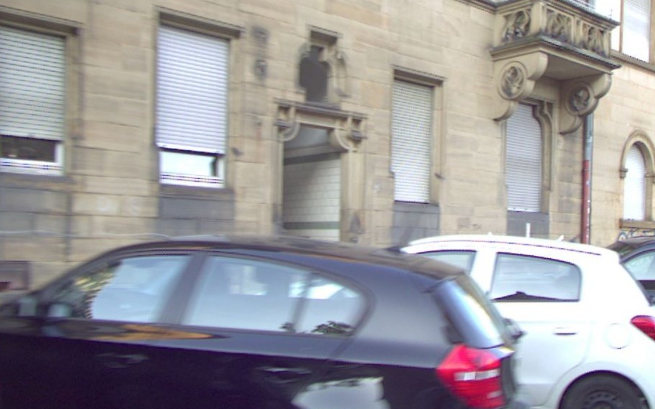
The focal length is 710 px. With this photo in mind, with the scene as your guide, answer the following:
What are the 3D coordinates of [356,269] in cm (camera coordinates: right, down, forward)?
(14, 30, 338)

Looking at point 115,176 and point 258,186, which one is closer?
point 115,176

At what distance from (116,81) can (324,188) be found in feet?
13.8

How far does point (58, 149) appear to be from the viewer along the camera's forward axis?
28.3 feet

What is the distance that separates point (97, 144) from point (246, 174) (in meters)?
2.12

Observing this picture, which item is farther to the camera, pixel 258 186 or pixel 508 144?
pixel 508 144

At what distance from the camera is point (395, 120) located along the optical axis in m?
12.2

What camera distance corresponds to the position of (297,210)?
12546mm

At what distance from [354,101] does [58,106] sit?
14.8ft

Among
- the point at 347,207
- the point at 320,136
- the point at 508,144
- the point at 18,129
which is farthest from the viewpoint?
the point at 508,144

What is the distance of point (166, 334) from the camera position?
3.47 m

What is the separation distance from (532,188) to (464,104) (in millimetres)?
2802

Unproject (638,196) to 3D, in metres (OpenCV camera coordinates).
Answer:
(7.60, -0.18, 17.32)

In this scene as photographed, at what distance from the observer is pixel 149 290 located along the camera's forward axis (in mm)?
3748

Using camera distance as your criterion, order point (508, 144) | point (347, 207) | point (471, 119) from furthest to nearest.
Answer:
point (508, 144) > point (471, 119) > point (347, 207)

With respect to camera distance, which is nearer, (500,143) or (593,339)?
(593,339)

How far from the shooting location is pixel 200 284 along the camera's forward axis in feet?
11.6

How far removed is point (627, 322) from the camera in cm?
503

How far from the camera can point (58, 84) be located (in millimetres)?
8624

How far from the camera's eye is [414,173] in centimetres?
1242

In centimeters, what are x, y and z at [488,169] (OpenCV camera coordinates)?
(301, -62, 1332)

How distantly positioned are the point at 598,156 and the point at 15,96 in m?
12.2

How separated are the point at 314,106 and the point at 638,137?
33.1 ft
